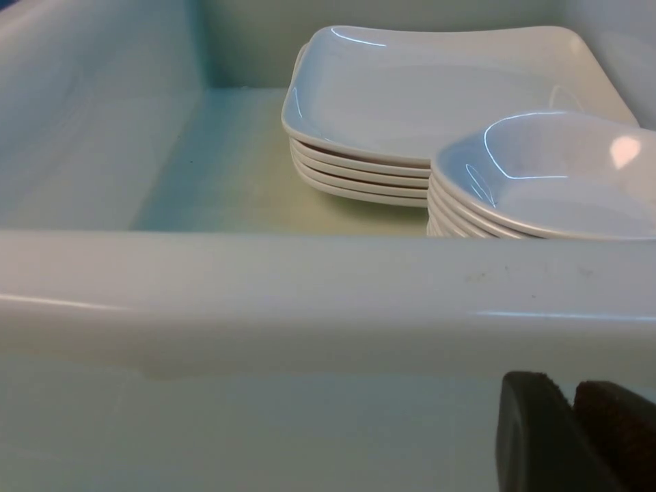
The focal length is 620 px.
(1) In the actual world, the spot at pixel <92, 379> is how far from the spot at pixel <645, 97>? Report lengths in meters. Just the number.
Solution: 0.396
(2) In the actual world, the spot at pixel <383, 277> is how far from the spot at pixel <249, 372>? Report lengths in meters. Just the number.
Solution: 0.039
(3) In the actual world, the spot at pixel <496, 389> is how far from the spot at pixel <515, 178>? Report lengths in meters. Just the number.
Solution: 0.204
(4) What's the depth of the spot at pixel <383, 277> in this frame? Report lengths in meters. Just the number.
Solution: 0.137
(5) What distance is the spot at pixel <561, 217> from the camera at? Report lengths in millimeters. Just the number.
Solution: 306
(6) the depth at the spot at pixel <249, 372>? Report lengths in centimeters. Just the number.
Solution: 14.5
